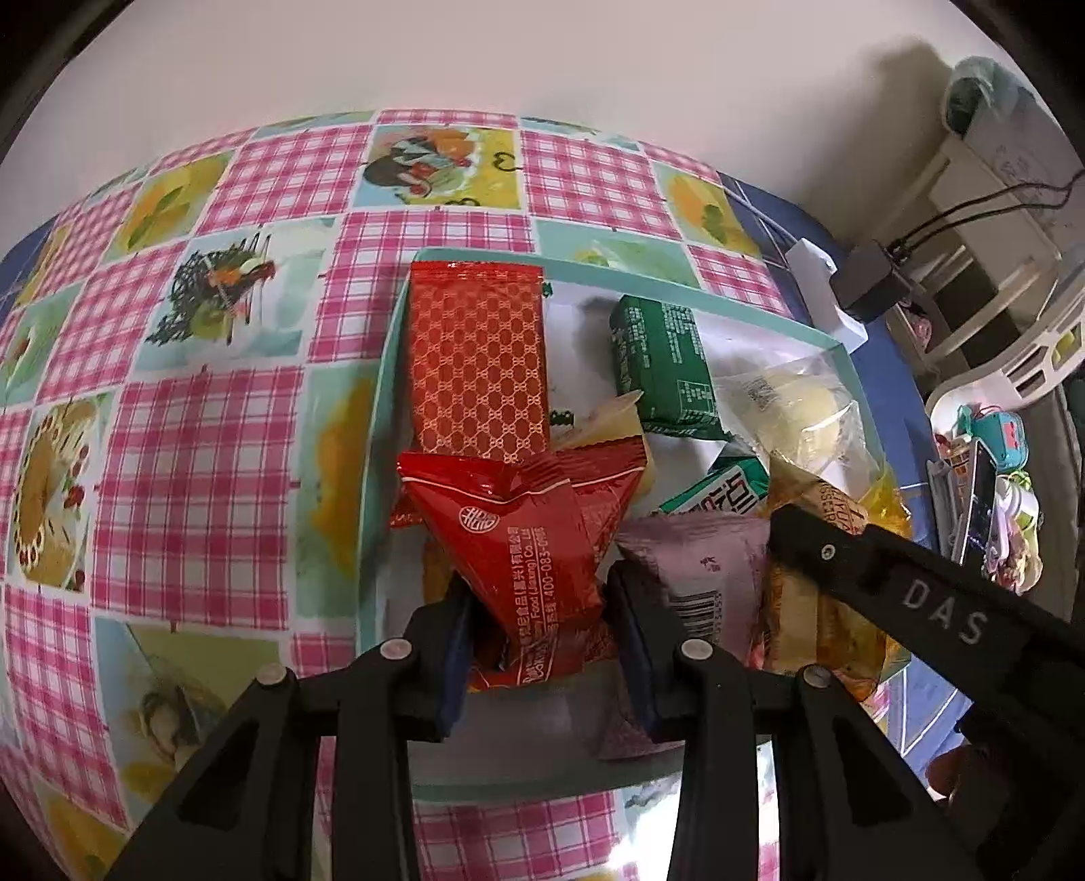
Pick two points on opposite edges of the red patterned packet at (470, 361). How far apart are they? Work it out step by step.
Actual span ≈ 5.5 cm
Edges: (404, 364), (546, 359)
Span in the image = √((546 − 404)² + (364 − 359)²) = 142 px
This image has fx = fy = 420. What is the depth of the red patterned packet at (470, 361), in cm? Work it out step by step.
Distance = focal length × actual span / span in the image = 420 × 5.5 / 142 = 16.3 cm
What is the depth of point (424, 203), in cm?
23.2
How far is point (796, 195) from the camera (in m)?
0.389
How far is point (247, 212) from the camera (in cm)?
19.9
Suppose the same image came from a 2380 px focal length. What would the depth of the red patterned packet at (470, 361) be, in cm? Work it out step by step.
Distance = focal length × actual span / span in the image = 2380 × 5.5 / 142 = 92.2 cm
